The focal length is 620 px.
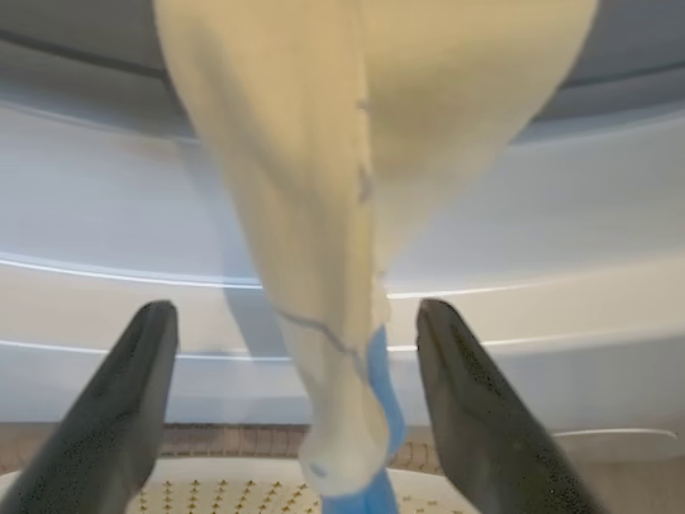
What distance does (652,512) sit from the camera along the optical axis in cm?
47.9

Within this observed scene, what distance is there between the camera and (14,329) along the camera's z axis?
168mm

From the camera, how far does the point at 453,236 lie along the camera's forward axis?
17.2 centimetres

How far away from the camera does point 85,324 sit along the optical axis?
17.5 cm

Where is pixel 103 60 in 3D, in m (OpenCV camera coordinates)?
(-0.044, -0.036, 0.109)

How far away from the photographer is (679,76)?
0.124 meters

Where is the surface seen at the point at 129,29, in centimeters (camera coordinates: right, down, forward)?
(-3.8, -4.0, 10.4)

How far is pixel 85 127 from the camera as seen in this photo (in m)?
0.124

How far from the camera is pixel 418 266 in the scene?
0.184 m

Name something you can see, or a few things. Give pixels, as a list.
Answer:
- clothes (367, 38)

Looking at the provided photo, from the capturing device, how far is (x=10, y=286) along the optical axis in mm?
166
